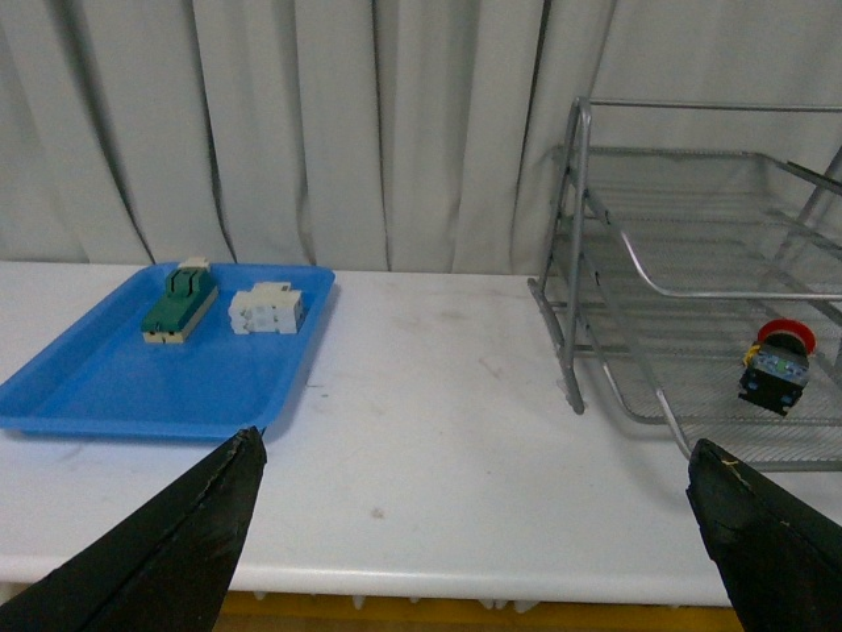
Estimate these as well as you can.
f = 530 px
Edge to edge, how wide is the white terminal block?
a. 3.9cm b. 18.6cm c. 40.8cm d. 8.5cm
d.

How far is the rack from where the picture was taken?
a. 96.8cm b. 185.9cm c. 50.4cm
c.

